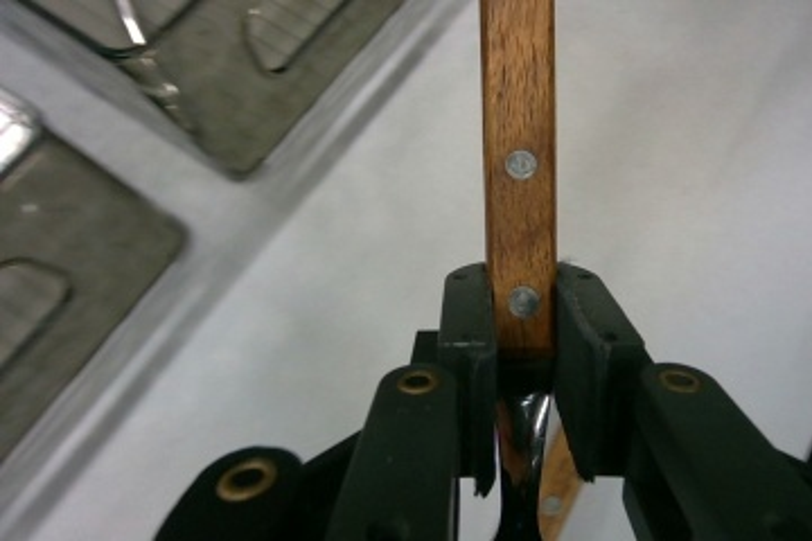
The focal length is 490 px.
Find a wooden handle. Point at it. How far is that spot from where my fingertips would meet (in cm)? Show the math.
Where the fingertips would meet: at (519, 303), depth ≈ 11.4 cm
Wooden handle: at (533, 129), depth ≈ 8.1 cm
Ahead = object depth - fingertip depth = 8.1 - 11.4 = -3.3 cm
Right of the fingertips ≈ 0.0 cm
Down from the fingertips ≈ -3.1 cm
Distance = sqrt(ahead^2 + right^2 + down^2) = sqrt((-3.3)^2 + 0.0^2 + (-3.1)^2) = 4.5 cm
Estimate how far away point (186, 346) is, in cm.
18.5
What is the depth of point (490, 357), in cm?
7.4
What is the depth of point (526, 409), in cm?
8.9
